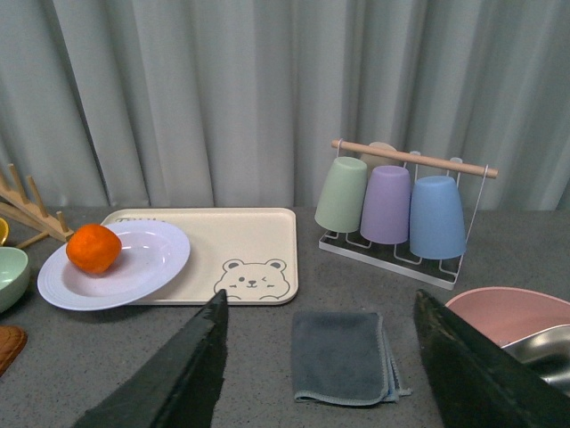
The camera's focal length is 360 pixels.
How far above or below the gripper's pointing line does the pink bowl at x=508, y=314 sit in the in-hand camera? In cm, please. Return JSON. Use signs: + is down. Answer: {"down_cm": 23.4}
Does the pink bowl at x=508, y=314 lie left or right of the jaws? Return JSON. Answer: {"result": "right"}
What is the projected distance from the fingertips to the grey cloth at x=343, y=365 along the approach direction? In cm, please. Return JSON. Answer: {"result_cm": 20.1}
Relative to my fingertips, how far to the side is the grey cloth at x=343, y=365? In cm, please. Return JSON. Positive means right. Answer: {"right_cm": 6.0}
